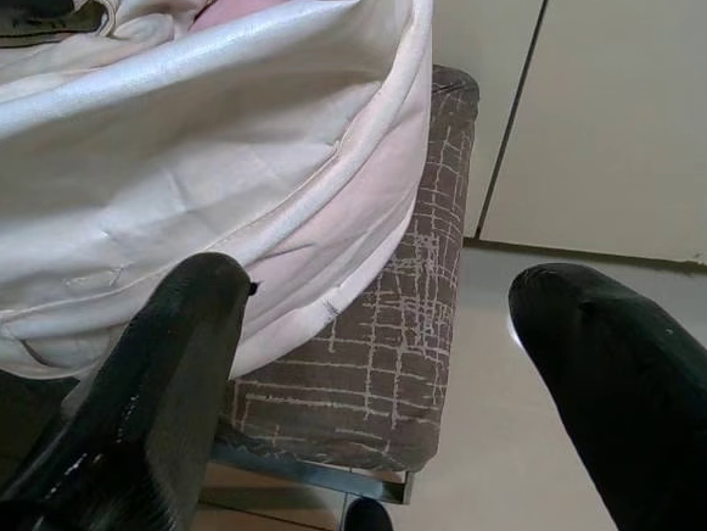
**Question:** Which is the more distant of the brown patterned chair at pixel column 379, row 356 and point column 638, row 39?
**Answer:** point column 638, row 39

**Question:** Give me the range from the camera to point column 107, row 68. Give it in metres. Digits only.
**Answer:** 0.133

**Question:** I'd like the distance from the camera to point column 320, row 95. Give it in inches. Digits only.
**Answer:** 7.6

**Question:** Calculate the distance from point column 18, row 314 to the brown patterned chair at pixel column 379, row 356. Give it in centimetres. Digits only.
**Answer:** 21.0

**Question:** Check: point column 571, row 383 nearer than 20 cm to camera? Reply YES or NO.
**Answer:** YES

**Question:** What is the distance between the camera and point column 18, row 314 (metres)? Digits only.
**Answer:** 0.213

